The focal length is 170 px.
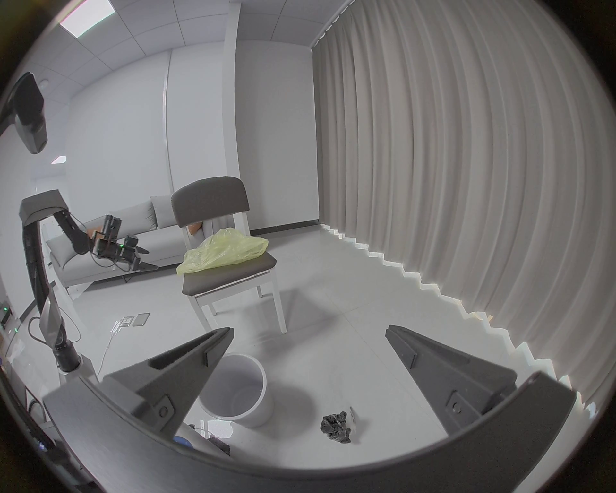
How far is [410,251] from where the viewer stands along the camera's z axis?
117.2 cm

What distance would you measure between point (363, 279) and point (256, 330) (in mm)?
854

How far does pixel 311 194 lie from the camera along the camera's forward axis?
2.434 metres

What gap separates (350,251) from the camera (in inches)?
68.53

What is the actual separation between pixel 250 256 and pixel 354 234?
4.868ft

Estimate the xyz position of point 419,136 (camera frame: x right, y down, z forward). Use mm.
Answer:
(755, -752, 867)

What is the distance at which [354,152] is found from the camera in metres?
1.566

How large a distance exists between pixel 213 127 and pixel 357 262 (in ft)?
7.689

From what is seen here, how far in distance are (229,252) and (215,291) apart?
0.160 meters

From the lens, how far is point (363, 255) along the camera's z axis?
1631 millimetres

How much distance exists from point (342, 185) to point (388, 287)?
127.8cm

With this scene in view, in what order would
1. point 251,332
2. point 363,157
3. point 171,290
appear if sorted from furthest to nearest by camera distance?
point 363,157, point 171,290, point 251,332

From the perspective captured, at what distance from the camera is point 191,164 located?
1747mm

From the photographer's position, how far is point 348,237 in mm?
1989

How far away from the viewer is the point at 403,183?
1134 millimetres

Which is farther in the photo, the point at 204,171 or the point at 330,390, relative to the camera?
the point at 204,171

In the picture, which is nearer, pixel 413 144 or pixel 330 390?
pixel 330 390

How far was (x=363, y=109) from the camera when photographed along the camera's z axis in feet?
4.154

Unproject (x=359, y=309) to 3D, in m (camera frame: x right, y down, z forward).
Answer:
(0.316, 0.380, 0.959)

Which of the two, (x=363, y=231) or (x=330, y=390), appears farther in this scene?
(x=363, y=231)

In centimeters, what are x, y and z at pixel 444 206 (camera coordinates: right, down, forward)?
(85.4, -25.7, 84.4)

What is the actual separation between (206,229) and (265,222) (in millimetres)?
1036

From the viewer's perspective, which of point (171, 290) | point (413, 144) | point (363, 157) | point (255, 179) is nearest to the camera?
point (413, 144)
